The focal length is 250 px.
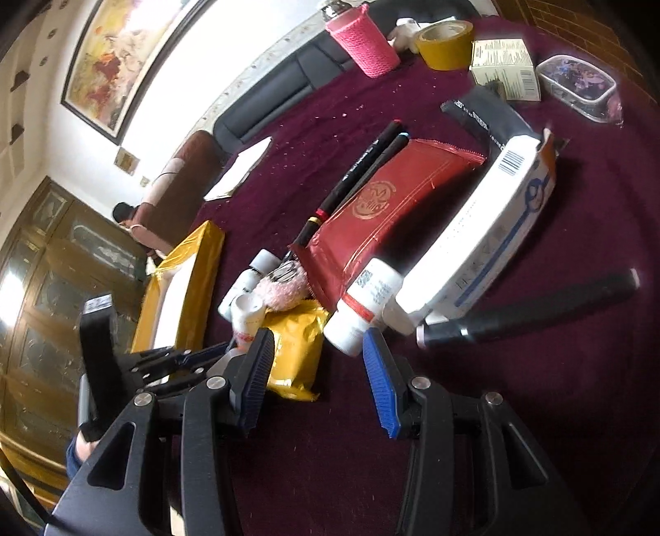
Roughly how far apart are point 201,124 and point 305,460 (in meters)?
2.128

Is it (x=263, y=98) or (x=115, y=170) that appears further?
(x=115, y=170)

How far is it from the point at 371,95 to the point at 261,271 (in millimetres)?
328

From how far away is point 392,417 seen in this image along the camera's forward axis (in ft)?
0.224

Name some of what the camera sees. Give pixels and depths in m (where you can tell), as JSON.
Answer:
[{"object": "black cylinder", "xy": [536, 309]}, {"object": "pink cup", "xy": [363, 41]}, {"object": "red band", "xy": [363, 305]}, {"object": "tape roll", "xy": [444, 39]}, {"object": "red packet", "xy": [383, 205], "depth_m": 0.173}, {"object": "yellow packet", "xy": [297, 342], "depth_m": 0.173}]

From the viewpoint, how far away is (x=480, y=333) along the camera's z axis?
109 millimetres

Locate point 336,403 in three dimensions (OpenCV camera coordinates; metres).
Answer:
(0.013, 0.084, 0.149)

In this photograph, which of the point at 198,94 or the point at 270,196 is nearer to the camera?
the point at 270,196

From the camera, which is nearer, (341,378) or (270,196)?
(341,378)

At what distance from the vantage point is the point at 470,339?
0.112 meters

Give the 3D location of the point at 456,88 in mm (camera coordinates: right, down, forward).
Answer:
(167, -221, 209)

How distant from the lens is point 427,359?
0.127 m

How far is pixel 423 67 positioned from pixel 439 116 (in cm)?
17.6

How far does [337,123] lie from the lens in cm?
34.8

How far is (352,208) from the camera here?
19.5cm

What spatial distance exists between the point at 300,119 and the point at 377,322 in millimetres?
496

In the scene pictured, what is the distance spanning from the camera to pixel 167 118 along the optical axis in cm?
148.9

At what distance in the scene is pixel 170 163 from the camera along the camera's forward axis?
4.543 ft
